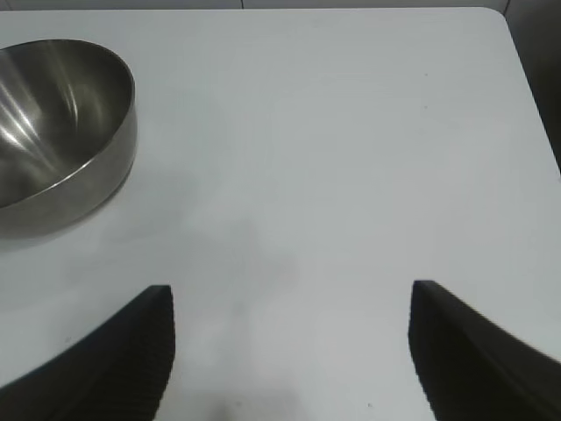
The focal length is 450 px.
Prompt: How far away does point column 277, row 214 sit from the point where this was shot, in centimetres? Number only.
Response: 36.9

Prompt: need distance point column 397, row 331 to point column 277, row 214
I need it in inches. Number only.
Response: 5.1

